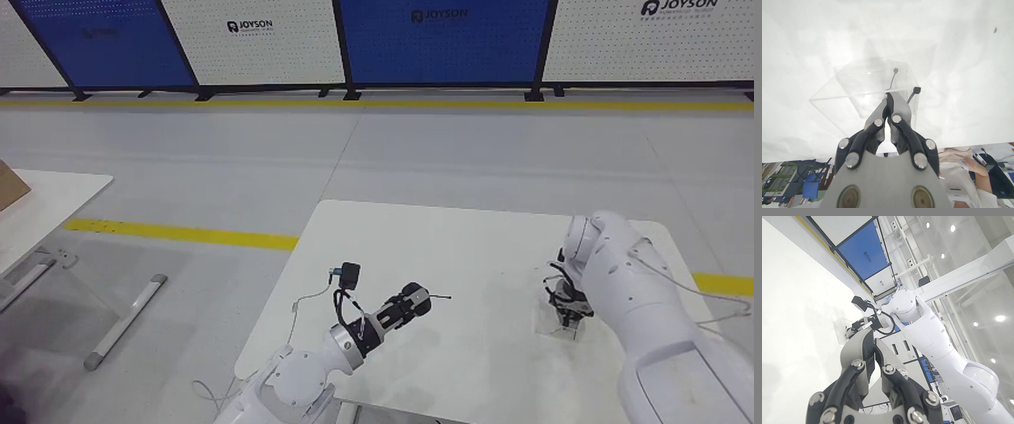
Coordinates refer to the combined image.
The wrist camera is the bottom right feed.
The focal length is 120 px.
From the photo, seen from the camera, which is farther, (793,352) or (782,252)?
(782,252)

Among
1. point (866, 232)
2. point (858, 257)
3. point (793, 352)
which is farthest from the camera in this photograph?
point (858, 257)

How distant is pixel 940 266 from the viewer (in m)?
4.71

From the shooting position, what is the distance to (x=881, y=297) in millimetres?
3940

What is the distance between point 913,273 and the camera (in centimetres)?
500.1

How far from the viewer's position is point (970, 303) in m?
4.18

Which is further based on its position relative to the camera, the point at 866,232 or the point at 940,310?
the point at 940,310

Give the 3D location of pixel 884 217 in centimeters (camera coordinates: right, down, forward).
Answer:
(-19.4, -380.1, 500.3)

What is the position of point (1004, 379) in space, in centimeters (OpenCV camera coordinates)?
(352.8, 182.7, 367.7)

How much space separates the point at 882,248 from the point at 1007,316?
3.33 meters

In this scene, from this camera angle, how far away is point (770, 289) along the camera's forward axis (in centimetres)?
24.4

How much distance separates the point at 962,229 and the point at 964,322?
110.15 inches

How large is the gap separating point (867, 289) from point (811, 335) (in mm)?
3425

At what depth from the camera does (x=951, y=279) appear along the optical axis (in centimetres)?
302.4

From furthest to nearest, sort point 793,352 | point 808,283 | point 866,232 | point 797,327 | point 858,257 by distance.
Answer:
point 858,257
point 866,232
point 808,283
point 797,327
point 793,352

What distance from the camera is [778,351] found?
19.9cm

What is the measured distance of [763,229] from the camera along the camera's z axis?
0.29 metres

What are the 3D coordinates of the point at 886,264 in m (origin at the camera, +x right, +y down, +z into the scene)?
(-0.049, -1.228, 2.862)

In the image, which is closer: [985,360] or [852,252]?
[852,252]

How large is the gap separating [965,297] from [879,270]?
10.041 ft

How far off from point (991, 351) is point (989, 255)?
276.9 centimetres

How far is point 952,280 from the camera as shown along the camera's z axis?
3.02m

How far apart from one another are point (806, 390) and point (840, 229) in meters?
2.37
